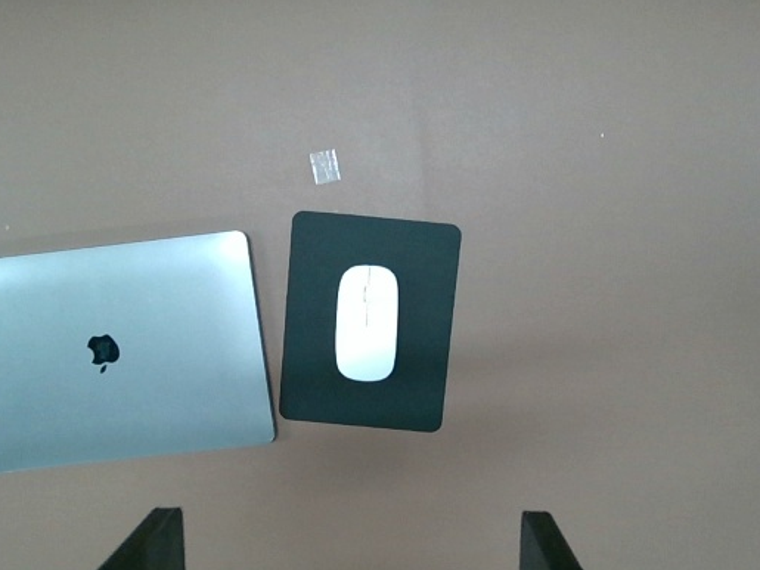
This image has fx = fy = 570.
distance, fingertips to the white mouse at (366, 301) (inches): 15.7
